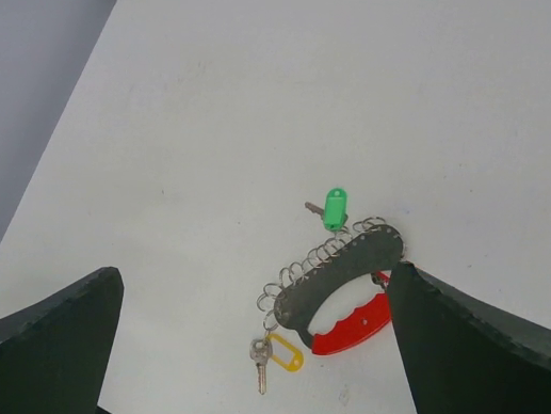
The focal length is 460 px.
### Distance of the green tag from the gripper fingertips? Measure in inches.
Roughly 14.2 inches.

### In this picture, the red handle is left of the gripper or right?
The answer is right.

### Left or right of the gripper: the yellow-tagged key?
Right!

